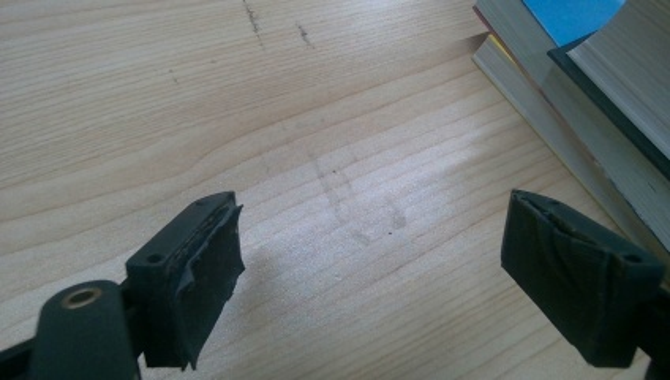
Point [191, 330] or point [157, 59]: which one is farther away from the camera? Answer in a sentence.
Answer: Point [157, 59] is further away.
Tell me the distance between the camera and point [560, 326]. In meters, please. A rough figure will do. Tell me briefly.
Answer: Maybe 0.08 meters.
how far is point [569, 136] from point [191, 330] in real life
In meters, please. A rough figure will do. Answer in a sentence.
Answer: That's roughly 0.15 meters.
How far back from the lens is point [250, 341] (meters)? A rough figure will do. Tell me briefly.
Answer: Approximately 0.12 meters.
